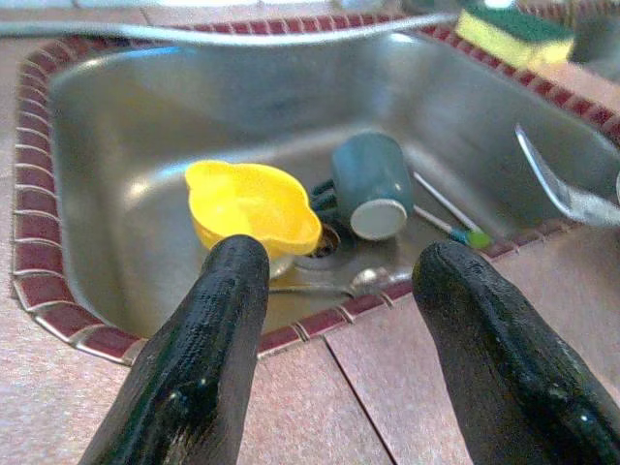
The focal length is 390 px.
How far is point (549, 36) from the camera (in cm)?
37.8
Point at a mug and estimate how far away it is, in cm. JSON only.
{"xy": [371, 198], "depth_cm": 36.8}
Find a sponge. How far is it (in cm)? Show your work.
Location: (521, 39)
Edges: (459, 17), (568, 57)
Span in pixels = sqrt((568 - 459)^2 + (57 - 17)^2) = 116 px
Real span ≈ 11.7 cm
Depth = focal length * real span / span in pixels = 390 * 11.7 / 116 = 39.3 cm
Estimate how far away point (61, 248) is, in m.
0.173
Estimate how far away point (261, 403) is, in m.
0.129
